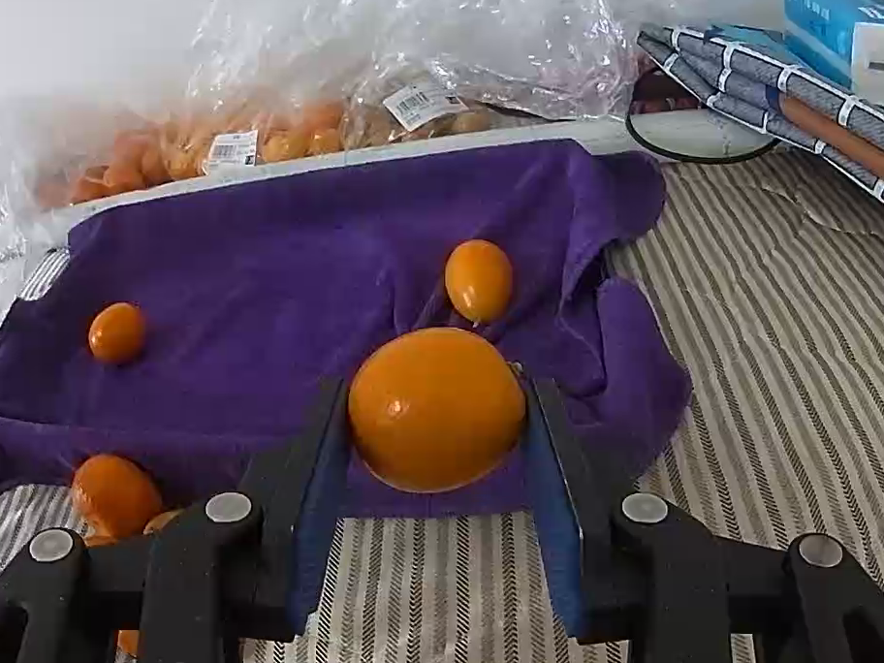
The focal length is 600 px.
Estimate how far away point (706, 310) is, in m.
0.258
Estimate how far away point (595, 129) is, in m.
0.363
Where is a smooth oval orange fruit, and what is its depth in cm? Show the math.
Pixel: (437, 407)
Edges: (358, 451), (510, 368)
Size in pixels = √((510 - 358)² + (451 - 368)²) = 173 px
True size ≈ 3.2 cm
Depth = focal length · true size / size in pixels = 600 · 3.2 / 173 = 11.1 cm
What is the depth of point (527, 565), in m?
0.180
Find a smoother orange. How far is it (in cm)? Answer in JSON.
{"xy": [114, 495], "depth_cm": 19.5}
